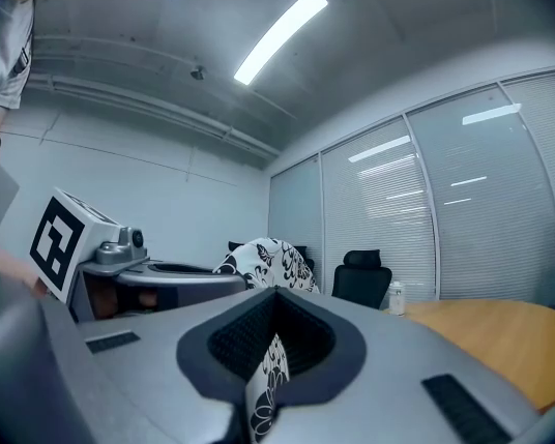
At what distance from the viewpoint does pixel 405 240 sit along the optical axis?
1.045 m

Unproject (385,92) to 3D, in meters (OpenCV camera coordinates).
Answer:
(1.199, -1.417, 1.182)

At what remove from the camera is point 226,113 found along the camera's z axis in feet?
7.526

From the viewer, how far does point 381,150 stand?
125.9cm

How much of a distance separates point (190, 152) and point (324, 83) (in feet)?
7.864

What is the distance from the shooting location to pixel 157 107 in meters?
1.410

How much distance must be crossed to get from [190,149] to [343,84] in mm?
2495

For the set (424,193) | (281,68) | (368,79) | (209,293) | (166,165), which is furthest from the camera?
(166,165)

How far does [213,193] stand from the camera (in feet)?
7.577

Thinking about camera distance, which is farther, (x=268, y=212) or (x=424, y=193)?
(x=268, y=212)

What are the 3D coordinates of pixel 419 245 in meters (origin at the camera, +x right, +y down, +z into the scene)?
(1.092, 0.198, 0.946)

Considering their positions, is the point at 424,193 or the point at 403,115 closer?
the point at 424,193

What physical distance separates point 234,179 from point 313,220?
1530mm

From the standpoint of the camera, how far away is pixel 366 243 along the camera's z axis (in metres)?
1.318

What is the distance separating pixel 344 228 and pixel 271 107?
2349 mm

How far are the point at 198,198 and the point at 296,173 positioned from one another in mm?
1508

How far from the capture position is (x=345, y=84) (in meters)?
1.599

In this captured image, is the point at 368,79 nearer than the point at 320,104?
Yes

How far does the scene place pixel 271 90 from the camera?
6.691 ft

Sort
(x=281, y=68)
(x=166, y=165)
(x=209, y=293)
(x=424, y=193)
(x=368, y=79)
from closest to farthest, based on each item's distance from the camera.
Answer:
(x=209, y=293) < (x=424, y=193) < (x=368, y=79) < (x=281, y=68) < (x=166, y=165)

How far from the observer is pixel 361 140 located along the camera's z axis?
143.3 centimetres

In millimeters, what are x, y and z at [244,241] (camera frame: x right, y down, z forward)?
(-532, 324, 2512)

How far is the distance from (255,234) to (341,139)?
1927mm
